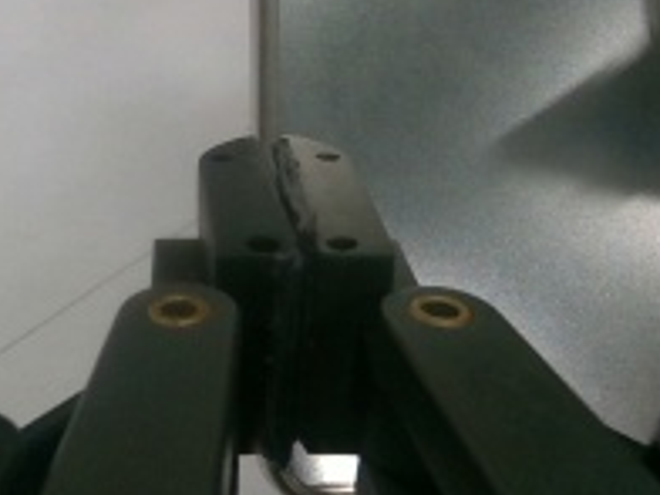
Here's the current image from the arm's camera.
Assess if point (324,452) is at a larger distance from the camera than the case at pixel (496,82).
no
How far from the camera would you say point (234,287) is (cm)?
8.7cm.
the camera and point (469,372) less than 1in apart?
no
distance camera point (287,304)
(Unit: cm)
Somewhere near 8.9cm.
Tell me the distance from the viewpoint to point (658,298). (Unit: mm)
Close to 151mm.
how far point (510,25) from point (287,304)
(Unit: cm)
Straight line: 10.8cm.
